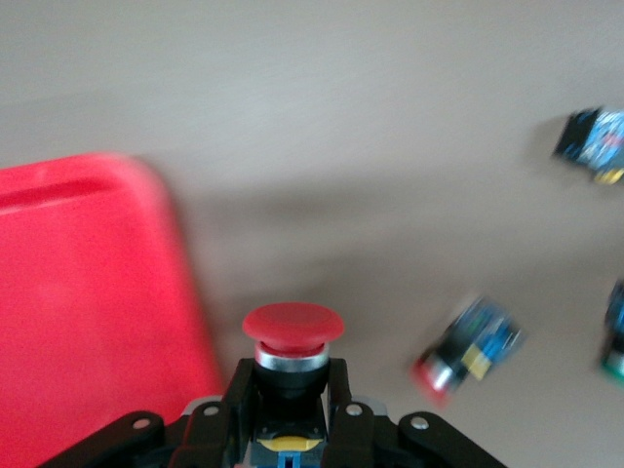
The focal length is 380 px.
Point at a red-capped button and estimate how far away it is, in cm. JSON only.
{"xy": [291, 327], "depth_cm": 14.9}
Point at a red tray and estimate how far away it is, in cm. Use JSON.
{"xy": [104, 336], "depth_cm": 28.2}
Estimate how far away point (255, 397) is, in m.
0.151
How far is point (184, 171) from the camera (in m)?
0.256
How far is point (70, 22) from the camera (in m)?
0.232
